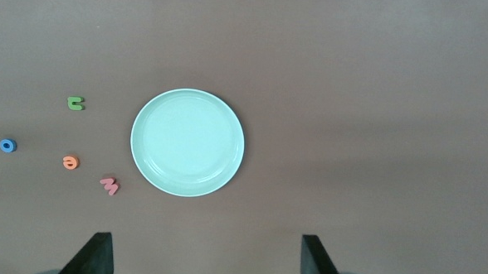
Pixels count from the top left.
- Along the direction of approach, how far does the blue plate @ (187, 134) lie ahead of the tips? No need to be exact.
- 42 cm
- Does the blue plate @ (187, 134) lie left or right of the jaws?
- left
